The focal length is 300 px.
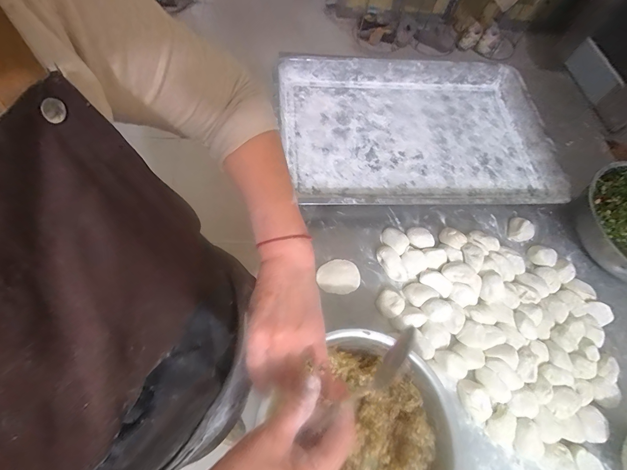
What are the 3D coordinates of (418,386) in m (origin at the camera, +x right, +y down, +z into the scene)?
(0.143, 0.207, 0.412)

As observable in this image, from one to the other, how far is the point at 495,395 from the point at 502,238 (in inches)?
11.25

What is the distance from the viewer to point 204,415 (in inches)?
13.24

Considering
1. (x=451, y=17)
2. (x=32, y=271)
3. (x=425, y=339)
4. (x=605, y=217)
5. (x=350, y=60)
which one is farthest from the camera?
(x=451, y=17)

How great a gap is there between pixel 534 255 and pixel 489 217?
10.5 centimetres

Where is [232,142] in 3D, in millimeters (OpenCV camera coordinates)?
(-91, -105, 341)

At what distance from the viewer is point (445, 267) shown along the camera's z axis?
0.530 meters

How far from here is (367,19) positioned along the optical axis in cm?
193.4

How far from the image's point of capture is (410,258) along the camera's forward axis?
53.4 cm

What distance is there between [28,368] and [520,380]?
1.889 feet

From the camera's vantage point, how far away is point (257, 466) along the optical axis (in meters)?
0.213

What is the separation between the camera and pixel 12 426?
5.51 inches

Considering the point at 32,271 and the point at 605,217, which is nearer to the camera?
the point at 32,271

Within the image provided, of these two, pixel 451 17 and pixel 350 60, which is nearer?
pixel 350 60

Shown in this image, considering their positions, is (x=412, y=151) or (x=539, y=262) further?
(x=412, y=151)

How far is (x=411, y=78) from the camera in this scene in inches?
29.45

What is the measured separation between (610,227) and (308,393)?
63.6 cm

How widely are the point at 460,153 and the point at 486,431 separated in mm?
535

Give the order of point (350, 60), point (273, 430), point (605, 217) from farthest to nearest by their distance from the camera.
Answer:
point (350, 60) → point (605, 217) → point (273, 430)

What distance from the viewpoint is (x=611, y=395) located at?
1.557 feet

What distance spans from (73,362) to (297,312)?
0.175m

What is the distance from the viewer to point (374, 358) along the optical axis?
0.451 metres

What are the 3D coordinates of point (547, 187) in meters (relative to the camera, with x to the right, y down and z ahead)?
(0.493, -0.100, 0.633)
